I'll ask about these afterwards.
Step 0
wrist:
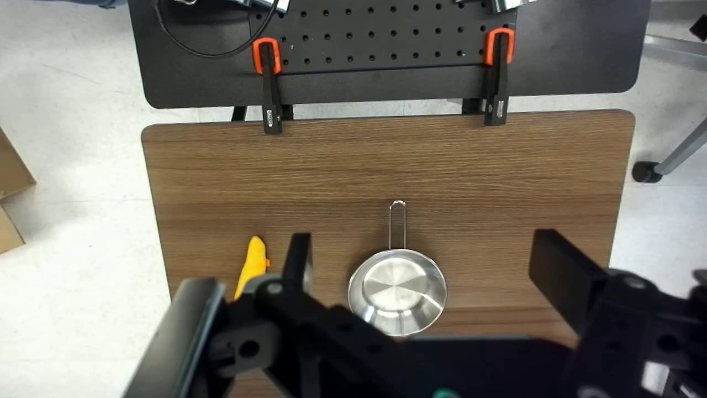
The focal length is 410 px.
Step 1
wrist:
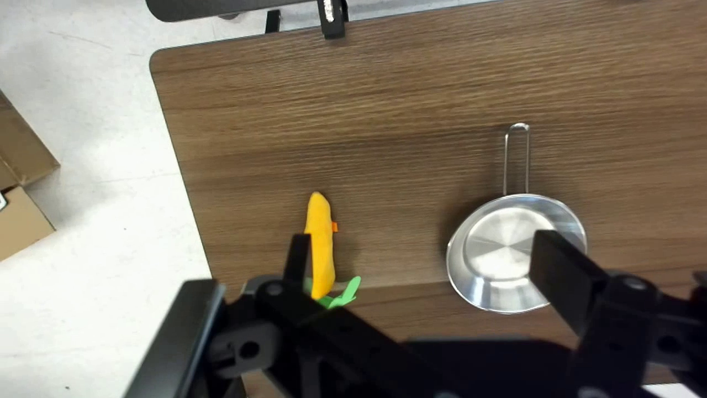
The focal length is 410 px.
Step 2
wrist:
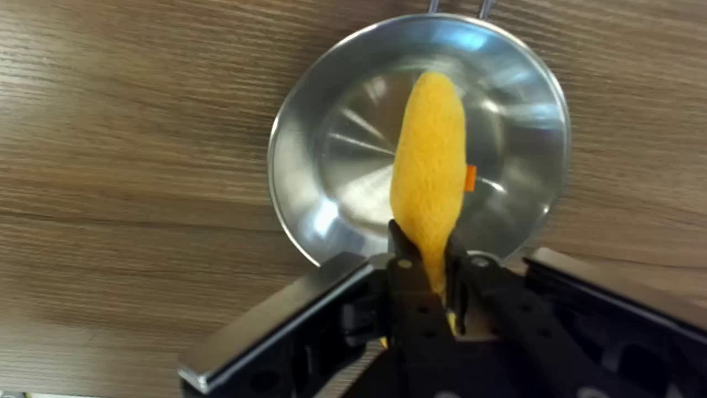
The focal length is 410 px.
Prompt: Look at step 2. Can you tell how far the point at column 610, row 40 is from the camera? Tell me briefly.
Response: About 19.3 cm from the camera.

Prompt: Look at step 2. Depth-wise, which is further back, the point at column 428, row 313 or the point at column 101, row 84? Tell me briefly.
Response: The point at column 101, row 84 is farther.

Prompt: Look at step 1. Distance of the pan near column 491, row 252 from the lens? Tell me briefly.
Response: Depth: 42.0 cm.

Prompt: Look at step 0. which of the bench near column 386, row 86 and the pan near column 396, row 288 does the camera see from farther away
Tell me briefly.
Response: The pan sits farther back.

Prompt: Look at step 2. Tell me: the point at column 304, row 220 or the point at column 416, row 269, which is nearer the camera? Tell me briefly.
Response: That would be the point at column 416, row 269.

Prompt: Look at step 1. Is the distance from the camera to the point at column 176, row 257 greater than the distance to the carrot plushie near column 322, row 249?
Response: yes

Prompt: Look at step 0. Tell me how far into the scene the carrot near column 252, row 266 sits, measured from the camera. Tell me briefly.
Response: It's about 52.3 cm away.

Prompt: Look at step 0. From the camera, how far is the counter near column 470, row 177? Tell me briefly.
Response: Somewhere near 53.0 cm.

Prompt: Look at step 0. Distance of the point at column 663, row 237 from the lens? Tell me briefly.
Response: Estimated at 128.8 cm.

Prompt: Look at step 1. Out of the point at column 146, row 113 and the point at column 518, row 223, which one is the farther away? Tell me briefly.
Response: The farther one is the point at column 146, row 113.

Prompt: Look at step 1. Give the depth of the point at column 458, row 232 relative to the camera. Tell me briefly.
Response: About 40.1 cm from the camera.

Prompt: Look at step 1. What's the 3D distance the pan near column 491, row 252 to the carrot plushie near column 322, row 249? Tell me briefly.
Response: Looks like 17.6 cm.

